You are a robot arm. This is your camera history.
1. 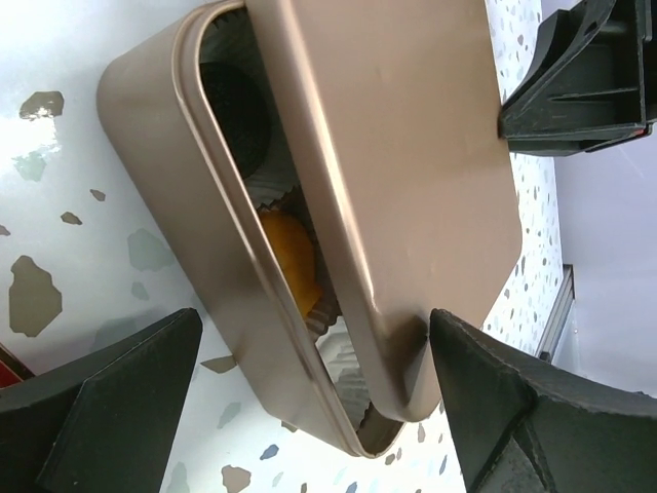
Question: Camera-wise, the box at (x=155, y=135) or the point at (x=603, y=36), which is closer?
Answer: the box at (x=155, y=135)

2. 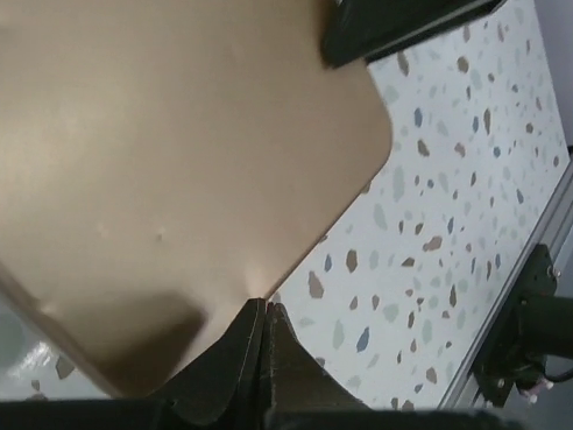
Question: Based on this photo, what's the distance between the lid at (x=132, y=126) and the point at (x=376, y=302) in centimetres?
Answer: 24.3 centimetres

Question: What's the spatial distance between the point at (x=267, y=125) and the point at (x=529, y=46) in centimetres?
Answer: 48.0 centimetres

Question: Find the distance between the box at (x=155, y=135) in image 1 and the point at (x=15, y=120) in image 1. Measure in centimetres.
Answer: 4.3 centimetres

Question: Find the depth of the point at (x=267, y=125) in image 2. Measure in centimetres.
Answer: 18.8 centimetres

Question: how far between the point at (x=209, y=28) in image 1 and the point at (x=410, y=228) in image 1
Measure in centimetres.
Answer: 9.1 centimetres

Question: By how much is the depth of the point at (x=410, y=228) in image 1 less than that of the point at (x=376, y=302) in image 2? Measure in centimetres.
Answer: 19.2 centimetres

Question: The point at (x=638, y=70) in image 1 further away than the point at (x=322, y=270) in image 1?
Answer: yes

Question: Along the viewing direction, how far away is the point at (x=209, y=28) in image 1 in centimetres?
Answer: 11.3 centimetres

